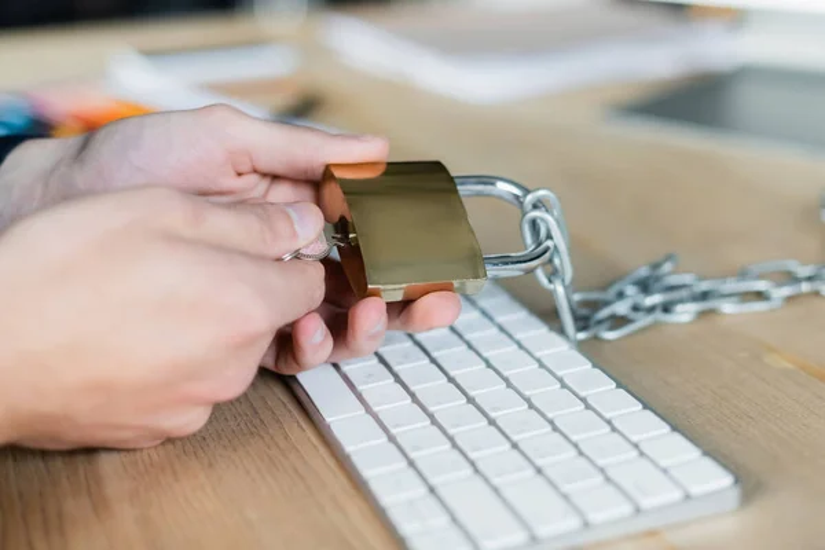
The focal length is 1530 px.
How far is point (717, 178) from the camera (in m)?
0.840
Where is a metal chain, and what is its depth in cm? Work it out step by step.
Pixel: (656, 283)
Edges: (535, 272), (824, 294)
Size in pixels = √((824 − 535)² + (294 − 272)²) = 290 px
Real size ≈ 12.4 cm
Depth = focal length × real size ÷ size in pixels = 1530 × 12.4 ÷ 290 = 65.4 cm
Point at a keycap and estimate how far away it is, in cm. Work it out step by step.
Pixel: (541, 508)
Edges: (503, 486), (576, 530)
Size in pixels = √((576 − 503)² + (530 − 486)²) = 85 px
Real size ≈ 2.8 cm
Depth = focal length × real size ÷ size in pixels = 1530 × 2.8 ÷ 85 = 50.4 cm
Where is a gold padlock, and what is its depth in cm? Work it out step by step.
Pixel: (402, 230)
Edges: (323, 175), (483, 285)
Size in pixels = √((483 − 323)² + (285 − 175)²) = 194 px
Real size ≈ 7.2 cm
Depth = focal length × real size ÷ size in pixels = 1530 × 7.2 ÷ 194 = 56.8 cm
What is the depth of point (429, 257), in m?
0.562
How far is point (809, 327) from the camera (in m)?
0.637
